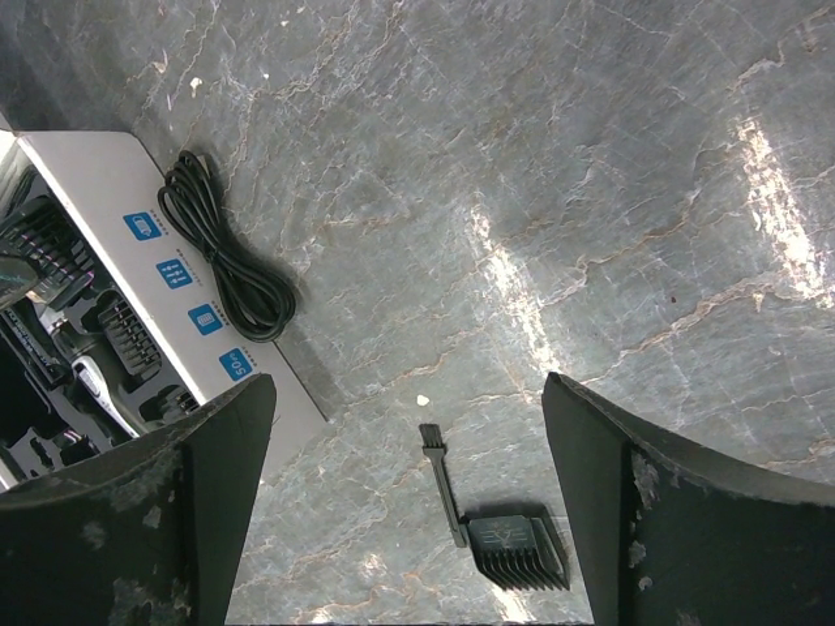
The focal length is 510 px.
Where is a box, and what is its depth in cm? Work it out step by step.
Position in the image: (102, 175)
Edges: (29, 132), (320, 429)
Span in pixels = √((320 − 29)² + (429 − 132)²) = 416 px
Actual span ≈ 21.1 cm
Distance = focal length × actual span / span in pixels = 510 × 21.1 / 416 = 25.9 cm
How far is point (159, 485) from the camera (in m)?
0.08
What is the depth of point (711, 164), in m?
0.18
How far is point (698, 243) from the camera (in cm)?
19.1
